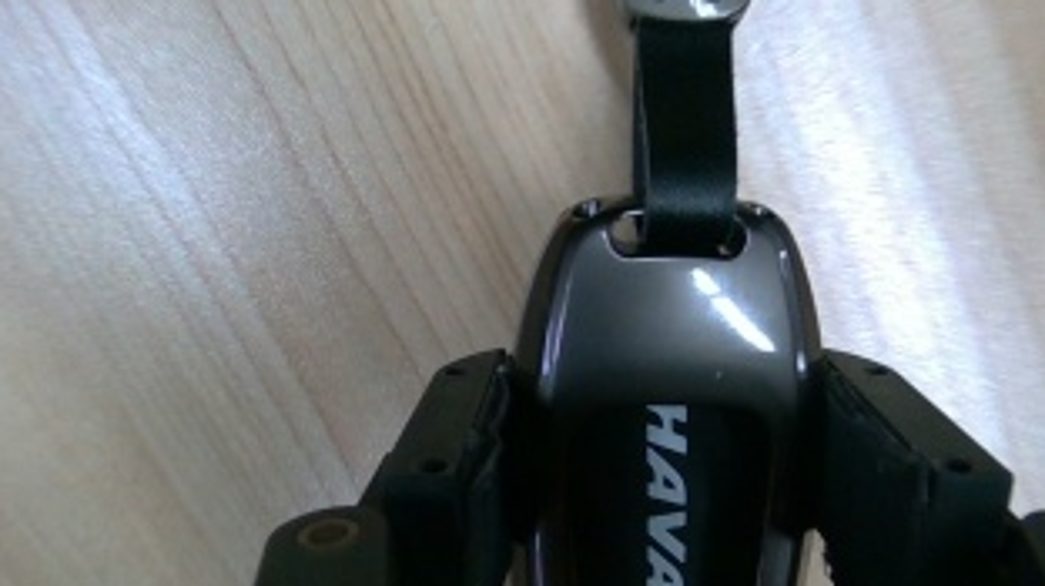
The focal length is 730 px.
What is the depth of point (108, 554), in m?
0.12
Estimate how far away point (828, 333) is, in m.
0.11
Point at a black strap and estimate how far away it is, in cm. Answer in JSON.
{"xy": [688, 169], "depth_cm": 7.5}
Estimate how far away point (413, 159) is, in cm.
10.7
